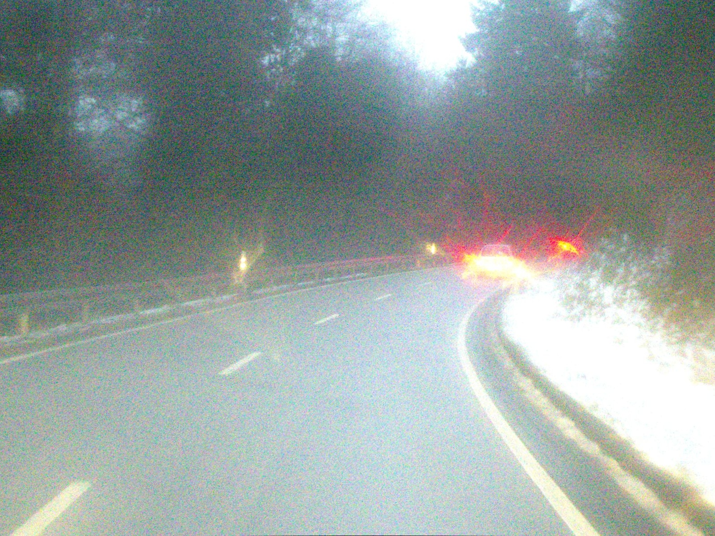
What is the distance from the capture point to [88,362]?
62.0 ft

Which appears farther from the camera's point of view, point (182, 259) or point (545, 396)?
point (182, 259)

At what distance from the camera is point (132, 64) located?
4422 cm

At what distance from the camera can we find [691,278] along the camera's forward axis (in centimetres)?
2187

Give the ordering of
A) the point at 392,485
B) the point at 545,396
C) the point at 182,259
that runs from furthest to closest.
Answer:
the point at 182,259 → the point at 545,396 → the point at 392,485

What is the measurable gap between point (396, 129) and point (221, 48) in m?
20.0

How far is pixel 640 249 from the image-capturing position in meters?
28.5

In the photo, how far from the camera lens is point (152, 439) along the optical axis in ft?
38.0

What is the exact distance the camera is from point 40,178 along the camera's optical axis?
43.0 metres

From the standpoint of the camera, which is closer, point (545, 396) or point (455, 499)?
point (455, 499)

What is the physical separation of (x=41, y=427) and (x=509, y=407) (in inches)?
181

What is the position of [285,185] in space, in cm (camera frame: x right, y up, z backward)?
(-336, 384, -7134)

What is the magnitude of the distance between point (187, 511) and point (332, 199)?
60.6 metres

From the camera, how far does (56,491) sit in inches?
358

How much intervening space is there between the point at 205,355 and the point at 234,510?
1152cm

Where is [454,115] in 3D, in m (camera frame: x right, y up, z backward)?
(4.80, 7.49, -75.44)

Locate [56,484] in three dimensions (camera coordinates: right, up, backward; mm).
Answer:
(-1811, -1298, -9237)

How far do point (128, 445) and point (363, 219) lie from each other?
65073mm

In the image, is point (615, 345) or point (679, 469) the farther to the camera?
point (615, 345)

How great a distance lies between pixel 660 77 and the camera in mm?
40382

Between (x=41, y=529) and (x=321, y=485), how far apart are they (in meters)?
2.08

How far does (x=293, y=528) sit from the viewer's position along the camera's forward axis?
27.2 feet

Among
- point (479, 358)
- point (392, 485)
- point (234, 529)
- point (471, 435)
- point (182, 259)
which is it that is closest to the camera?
point (234, 529)
